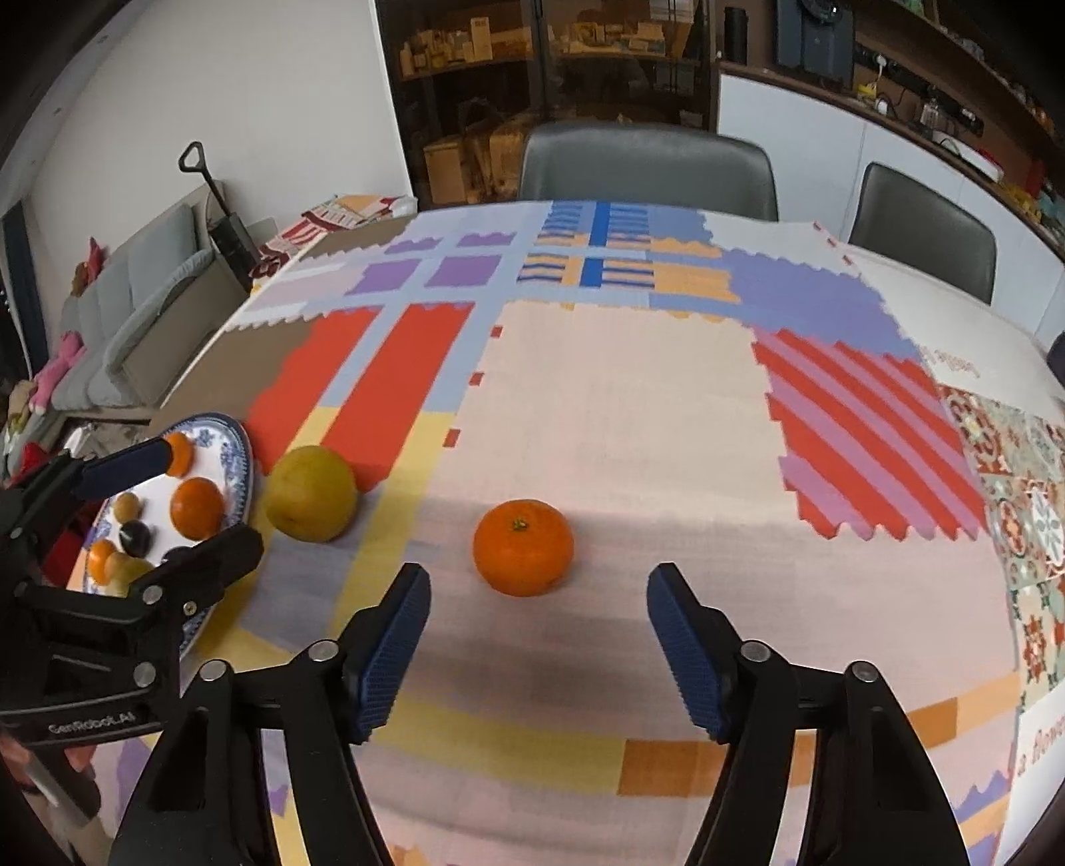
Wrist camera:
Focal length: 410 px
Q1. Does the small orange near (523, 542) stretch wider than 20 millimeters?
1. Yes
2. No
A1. 1.

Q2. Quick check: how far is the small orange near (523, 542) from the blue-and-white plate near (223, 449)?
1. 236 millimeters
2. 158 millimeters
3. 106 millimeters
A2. 1.

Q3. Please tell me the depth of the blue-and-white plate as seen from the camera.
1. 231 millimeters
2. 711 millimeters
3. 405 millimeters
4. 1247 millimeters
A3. 1.

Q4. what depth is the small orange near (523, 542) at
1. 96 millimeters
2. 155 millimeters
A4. 2.

